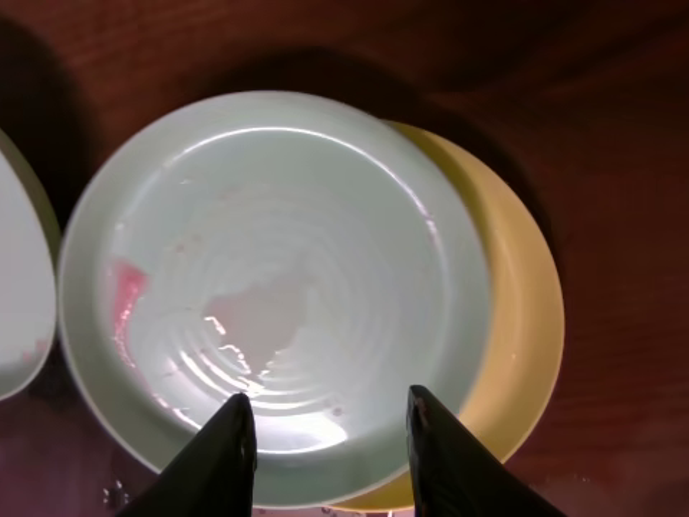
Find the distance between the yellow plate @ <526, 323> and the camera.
21.0 cm from the camera.
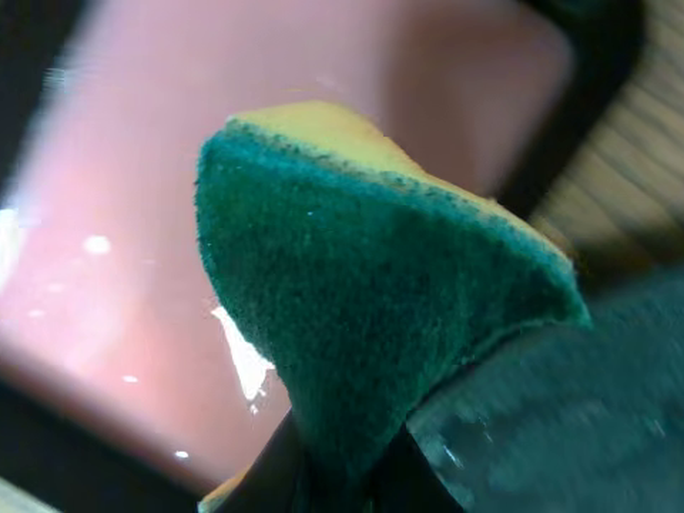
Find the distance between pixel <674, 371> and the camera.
19.6 cm from the camera.
